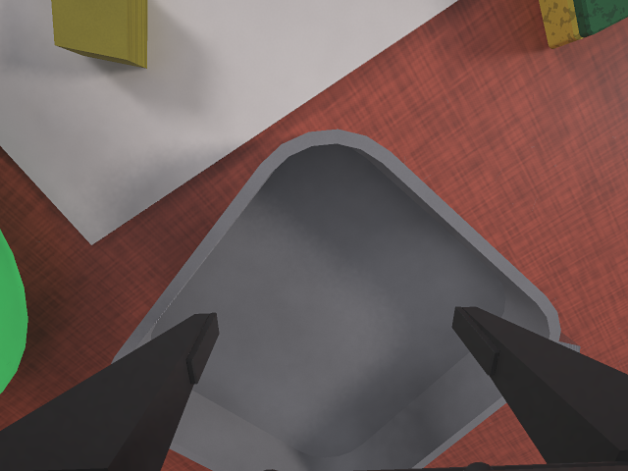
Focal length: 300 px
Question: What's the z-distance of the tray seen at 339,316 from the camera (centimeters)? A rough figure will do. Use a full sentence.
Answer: Looking through the camera, the tray seen at 339,316 is about 21 cm away.

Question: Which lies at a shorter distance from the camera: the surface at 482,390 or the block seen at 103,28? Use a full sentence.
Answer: Of the surface at 482,390 and the block seen at 103,28, nearest the camera position is the block seen at 103,28.

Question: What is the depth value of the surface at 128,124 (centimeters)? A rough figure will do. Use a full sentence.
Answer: The range from the camera to the surface at 128,124 is 17 cm.

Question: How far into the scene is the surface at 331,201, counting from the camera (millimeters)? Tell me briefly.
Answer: The surface at 331,201 sits 184 mm from the camera.

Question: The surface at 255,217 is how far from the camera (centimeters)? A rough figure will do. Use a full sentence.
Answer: The distance between the lens and the surface at 255,217 is 19 cm.

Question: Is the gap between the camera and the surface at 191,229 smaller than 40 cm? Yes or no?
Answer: Yes

